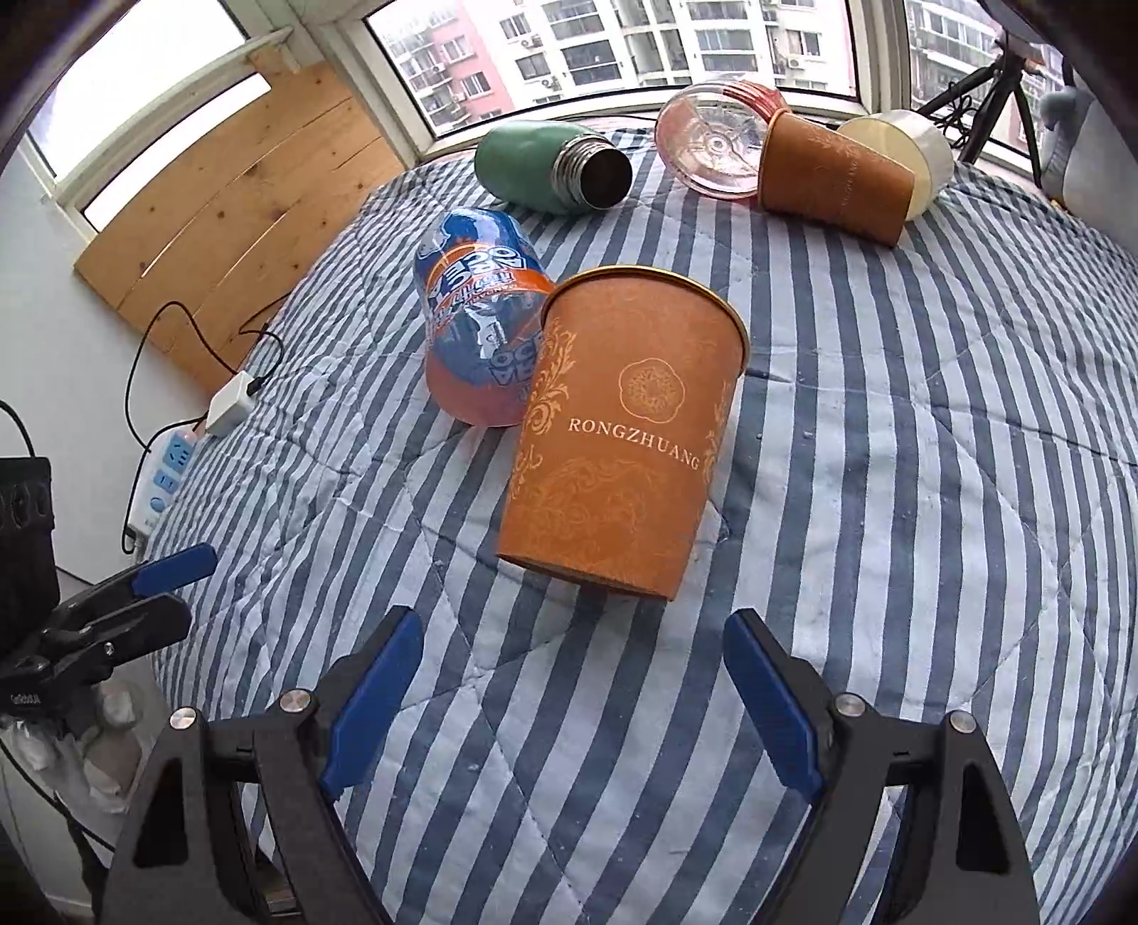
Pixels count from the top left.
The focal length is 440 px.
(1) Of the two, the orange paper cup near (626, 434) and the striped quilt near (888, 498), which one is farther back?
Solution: The striped quilt
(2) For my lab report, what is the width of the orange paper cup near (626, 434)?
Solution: 2 inches
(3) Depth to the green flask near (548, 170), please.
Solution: 9 inches
